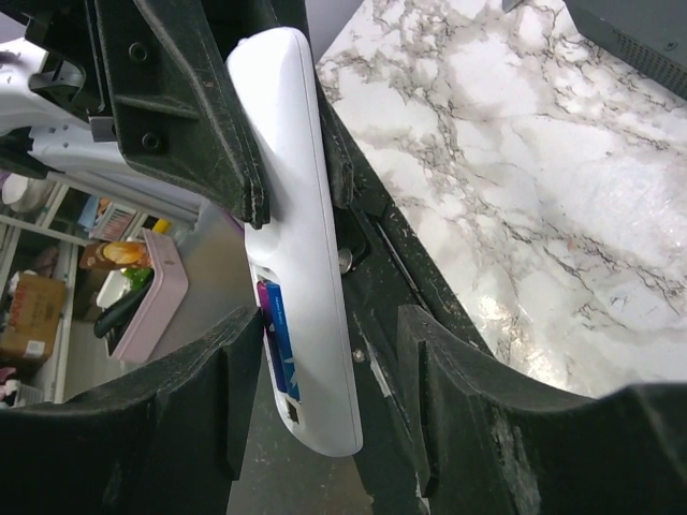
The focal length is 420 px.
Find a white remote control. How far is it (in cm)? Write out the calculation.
Pixel: (292, 252)
Edge pixels: (262, 32), (318, 452)
Apparent size = sqrt((318 - 262)**2 + (452 - 32)**2) = 424 px
Physical size ~ 13.5 cm
Distance = focal length * physical size / apparent size = 420 * 13.5 / 424 = 13.4 cm
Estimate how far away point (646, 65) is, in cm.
27.3
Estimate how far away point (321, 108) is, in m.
0.13
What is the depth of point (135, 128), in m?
0.15
